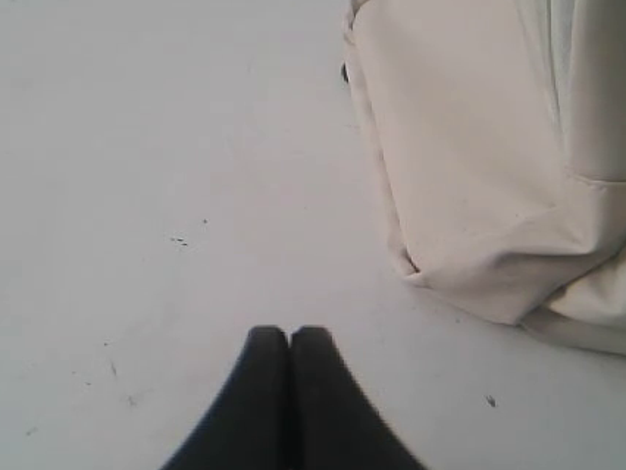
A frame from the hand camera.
Taking depth into account, what's the distance between the bag near x=545, y=129 and the spot at pixel x=349, y=213?
[A] 11.1cm
[B] 7.6cm
[A] 11.1cm
Taking depth into account, what's the distance between the spot at pixel x=0, y=225 and the spot at pixel x=43, y=93?
[A] 6.9cm
[B] 11.1cm
[B] 11.1cm
Taking depth into account, what's the distance between the spot at pixel x=96, y=69 and the spot at pixel x=517, y=284?
[A] 13.7cm
[B] 28.4cm
[C] 59.0cm
[B] 28.4cm
Taking depth into account, what's the distance between the spot at pixel x=359, y=99 and the spot at pixel x=27, y=33?
[A] 37.1cm
[B] 23.1cm
[C] 14.4cm
[B] 23.1cm
Which is farther away in this picture, the bag near x=545, y=129 or the spot at pixel x=349, y=213?
[A] the spot at pixel x=349, y=213
[B] the bag near x=545, y=129
[A] the spot at pixel x=349, y=213
Going by depth from the camera, is the spot at pixel x=43, y=93 the nearer one relative to the spot at pixel x=0, y=225?
[A] Yes
[B] No
[B] No
Quick one: depth of the spot at pixel x=359, y=99?
[A] 5.1cm
[B] 19.5cm
[C] 9.9cm
[D] 38.3cm
[D] 38.3cm
